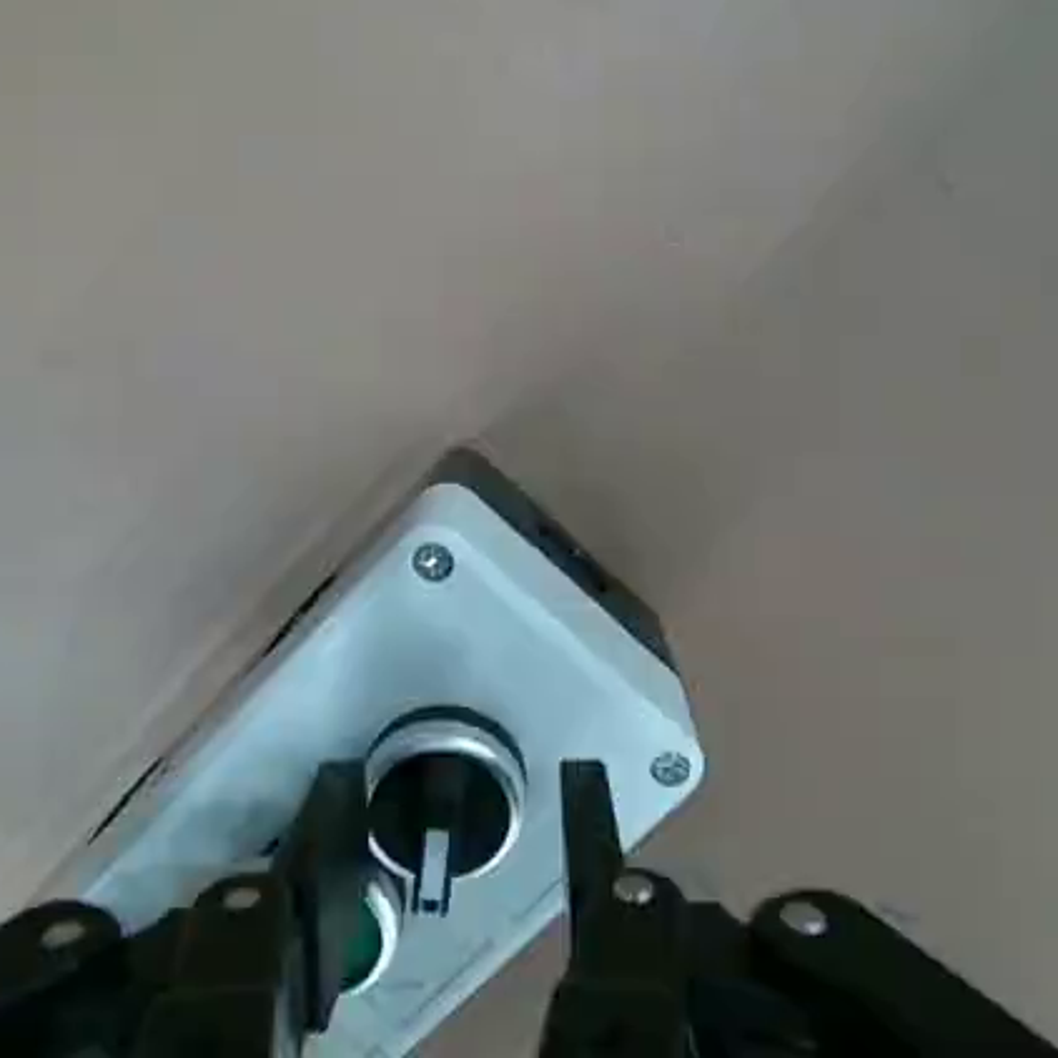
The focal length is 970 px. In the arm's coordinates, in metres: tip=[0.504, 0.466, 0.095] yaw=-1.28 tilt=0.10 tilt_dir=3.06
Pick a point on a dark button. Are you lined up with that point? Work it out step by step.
Dark button: pixel (439, 783)
Spot straight below the gripper: (473, 777)
Gap right in the image ≈ -0.006 m
Gap up in the image ≈ -0.001 m
Image right, in the arm's axes = (cos(yaw), sin(yaw)) = (cos(-1.28), sin(-1.28)) = (0.287, -0.958)
Image up, in the arm's axes = (-sin(yaw), cos(yaw)) = (0.958, 0.287)
Move = gap right × image right + gap up × image up = -0.006 × (0.287, -0.958) + (-0.001) × (0.958, 0.287) = (-0.003, 0.005) m
Goal = tip + move = (0.504, 0.466) + (-0.003, 0.005) = (0.501, 0.471) m
Length of the move = √((-0.003)² + 0.005²) = 0.006 m
Lined up (within 0.02 m)? 0.006 < 0.02, so yes
